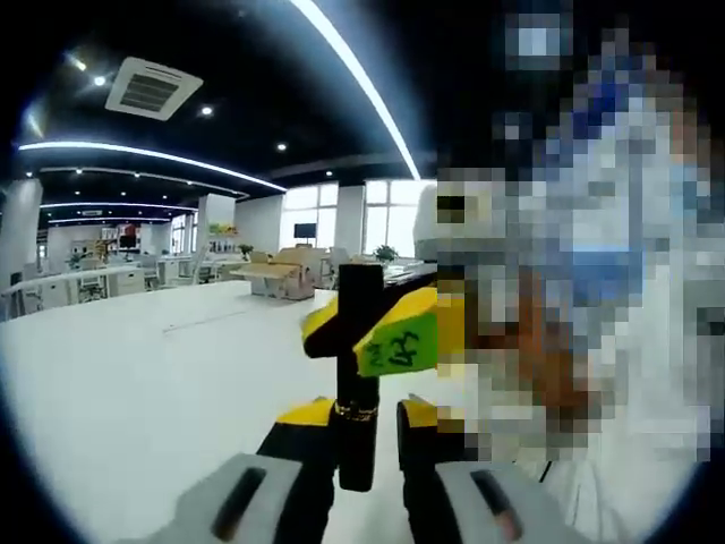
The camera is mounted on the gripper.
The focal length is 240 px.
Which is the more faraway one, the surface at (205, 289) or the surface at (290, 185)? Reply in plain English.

The surface at (290, 185).

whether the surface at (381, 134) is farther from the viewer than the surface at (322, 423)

Yes

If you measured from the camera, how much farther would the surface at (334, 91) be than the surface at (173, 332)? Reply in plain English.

Close to 1799 mm.

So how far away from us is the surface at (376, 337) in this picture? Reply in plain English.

74 mm.

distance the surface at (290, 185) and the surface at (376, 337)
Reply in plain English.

Roughly 6327 mm.

